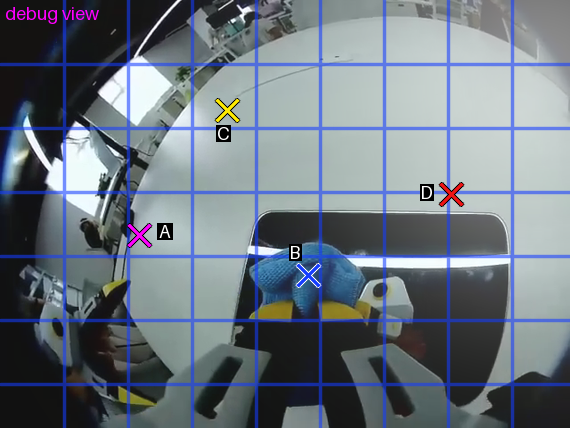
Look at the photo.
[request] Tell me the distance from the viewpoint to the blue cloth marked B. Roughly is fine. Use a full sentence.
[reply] The scene depth at the blue cloth marked B is 10 centimeters.
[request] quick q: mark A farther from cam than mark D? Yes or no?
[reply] yes
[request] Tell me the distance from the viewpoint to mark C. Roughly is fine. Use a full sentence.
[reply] From where the picture was taken, mark C is about 36 centimeters away.
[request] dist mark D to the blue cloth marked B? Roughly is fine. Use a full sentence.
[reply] The real-world distance between mark D and the blue cloth marked B is approximately 14 centimeters.
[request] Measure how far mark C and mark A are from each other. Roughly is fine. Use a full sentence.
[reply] As the crow flies, mark C to mark A is 37 centimeters.
